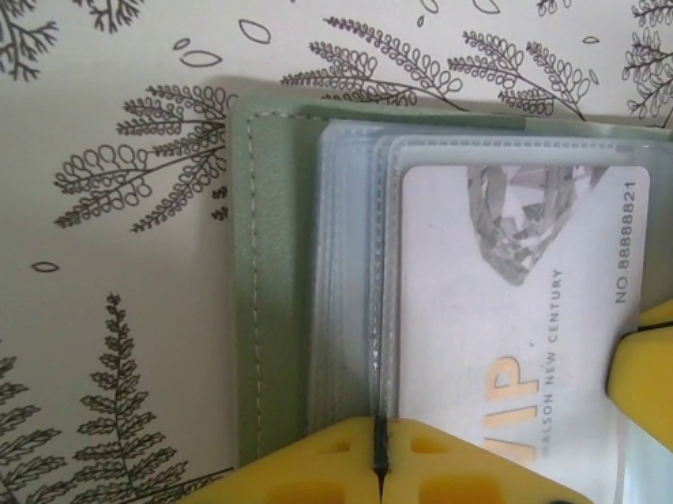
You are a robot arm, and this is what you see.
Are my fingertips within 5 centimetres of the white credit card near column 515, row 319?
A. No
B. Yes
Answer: B.
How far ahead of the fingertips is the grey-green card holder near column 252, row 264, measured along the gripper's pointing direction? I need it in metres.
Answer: 0.009 metres
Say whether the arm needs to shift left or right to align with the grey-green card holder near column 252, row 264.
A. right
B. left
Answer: B.
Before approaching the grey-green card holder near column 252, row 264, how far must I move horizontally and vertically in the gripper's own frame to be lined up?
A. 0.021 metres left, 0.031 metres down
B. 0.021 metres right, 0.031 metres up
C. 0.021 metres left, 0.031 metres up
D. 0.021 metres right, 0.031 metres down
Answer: C.
